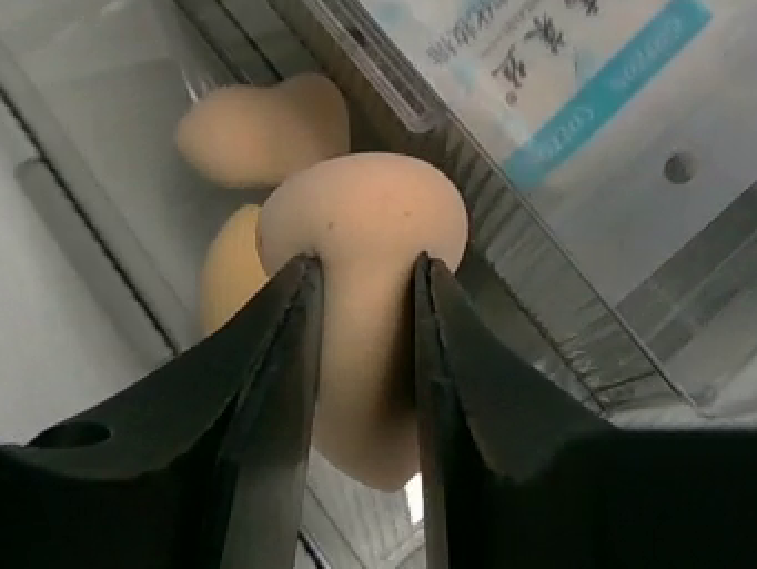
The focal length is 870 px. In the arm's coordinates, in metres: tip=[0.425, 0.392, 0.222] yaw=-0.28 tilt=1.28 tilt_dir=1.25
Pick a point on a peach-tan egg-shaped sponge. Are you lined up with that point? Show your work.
Peach-tan egg-shaped sponge: pixel (362, 212)
Where the gripper would land if it went straight down: (367, 278)
Error right in the picture ≈ -0.002 m
Error up in the picture ≈ 0.009 m
Picture right, in the arm's axes = (cos(yaw), sin(yaw)) = (cos(-0.28), sin(-0.28)) = (0.961, -0.276)
Picture up, in the arm's axes = (-sin(yaw), cos(yaw)) = (0.276, 0.961)
Move = error right × picture right + error up × picture up = -0.002 × (0.961, -0.276) + 0.009 × (0.276, 0.961) = (0.001, 0.009) m
New position = tip + move = (0.425, 0.392) + (0.001, 0.009) = (0.426, 0.401) m
Length of the move = √(0.001² + 0.009²) = 0.009 m
Lined up (within 0.02 m)? 0.009 < 0.02, so yes
